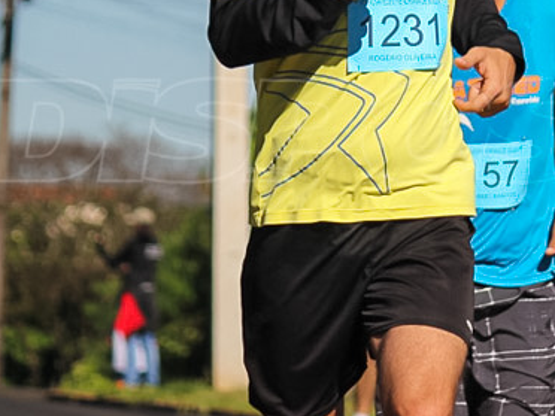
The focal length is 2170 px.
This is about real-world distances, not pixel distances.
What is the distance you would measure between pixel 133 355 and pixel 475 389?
901 inches

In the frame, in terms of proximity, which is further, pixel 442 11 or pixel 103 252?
pixel 103 252

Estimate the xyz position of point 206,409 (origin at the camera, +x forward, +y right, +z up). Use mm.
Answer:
(22329, -719, -2052)

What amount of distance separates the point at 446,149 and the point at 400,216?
212 millimetres

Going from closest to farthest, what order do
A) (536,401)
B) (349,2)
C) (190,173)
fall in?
(349,2), (536,401), (190,173)

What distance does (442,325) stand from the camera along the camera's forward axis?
15.5 ft

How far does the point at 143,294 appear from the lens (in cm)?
2567

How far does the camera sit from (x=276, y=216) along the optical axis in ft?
15.8

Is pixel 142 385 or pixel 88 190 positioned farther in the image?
pixel 88 190

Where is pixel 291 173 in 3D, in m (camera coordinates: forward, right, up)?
(4.80, 0.03, 0.08)

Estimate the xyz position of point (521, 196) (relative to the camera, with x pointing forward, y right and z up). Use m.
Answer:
(6.32, 0.71, 0.03)

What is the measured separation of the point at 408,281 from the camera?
4729 millimetres

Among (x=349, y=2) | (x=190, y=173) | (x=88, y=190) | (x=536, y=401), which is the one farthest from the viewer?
(x=88, y=190)

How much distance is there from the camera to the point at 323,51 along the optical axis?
4.77m

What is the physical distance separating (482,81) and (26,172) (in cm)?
7337

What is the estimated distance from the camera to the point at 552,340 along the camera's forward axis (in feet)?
20.4

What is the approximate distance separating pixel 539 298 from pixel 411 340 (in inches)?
65.3

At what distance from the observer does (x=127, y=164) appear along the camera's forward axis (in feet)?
259

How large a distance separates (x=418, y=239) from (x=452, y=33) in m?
0.52

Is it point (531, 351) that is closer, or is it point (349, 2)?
point (349, 2)

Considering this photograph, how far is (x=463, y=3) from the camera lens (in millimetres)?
4983

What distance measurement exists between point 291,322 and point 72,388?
25030mm

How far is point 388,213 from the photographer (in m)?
4.75
